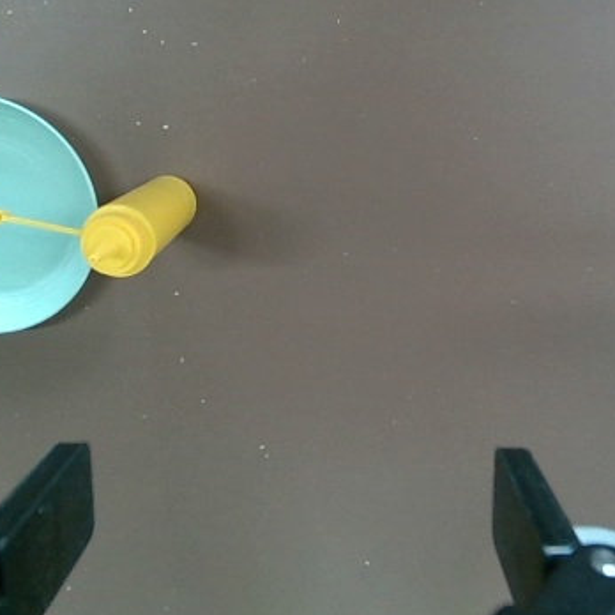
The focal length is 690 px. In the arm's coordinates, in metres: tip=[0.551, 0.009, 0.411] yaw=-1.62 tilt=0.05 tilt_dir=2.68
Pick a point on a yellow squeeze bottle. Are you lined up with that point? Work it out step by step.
Yellow squeeze bottle: pixel (126, 232)
Spot straight below the gripper: (337, 206)
Offset right in the image: about -0.129 m
Offset up in the image: about 0.008 m, ignoring height (the point only appears below the landing spot because of the viewpoint)
Image right, in the arm's axes = (cos(yaw), sin(yaw)) = (cos(-1.62), sin(-1.62)) = (-0.049, -0.999)
Image up, in the arm's axes = (-sin(yaw), cos(yaw)) = (0.999, -0.049)
Move = offset right * image right + offset up * image up = -0.129 * (-0.049, -0.999) + 0.008 * (0.999, -0.049) = (0.014, 0.128) m
New position = tip + move = (0.551, 0.009) + (0.014, 0.128) = (0.565, 0.137) m
Length of the move = sqrt(0.014^2 + 0.128^2) = 0.129 m
Lined up (within 0.02 m)? 0.129 >= 0.02, so no
